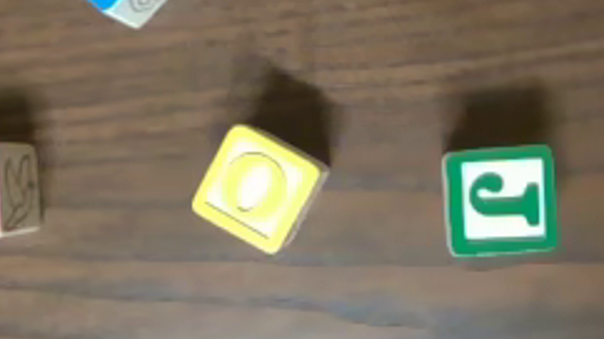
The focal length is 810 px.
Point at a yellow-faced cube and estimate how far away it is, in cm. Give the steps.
Location: (265, 178)
Opposite edges: (214, 165), (304, 213)
Size in pixels = √((304 - 214)² + (213 - 165)²) = 102 px
Real size ≈ 3.0 cm
Depth = focal length × real size / size in pixels = 810 × 3.0 / 102 = 23.8 cm
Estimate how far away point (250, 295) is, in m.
0.275
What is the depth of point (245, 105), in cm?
26.8
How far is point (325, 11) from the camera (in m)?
0.262
